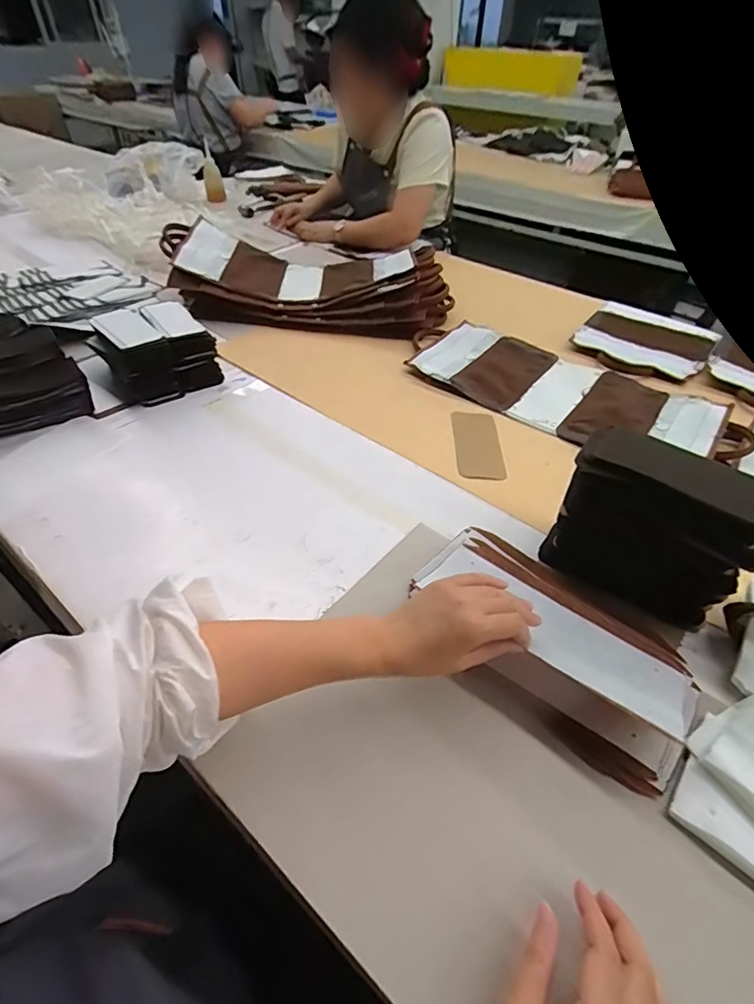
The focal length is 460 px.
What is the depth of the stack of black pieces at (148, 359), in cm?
81.4
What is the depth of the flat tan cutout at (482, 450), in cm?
74.1
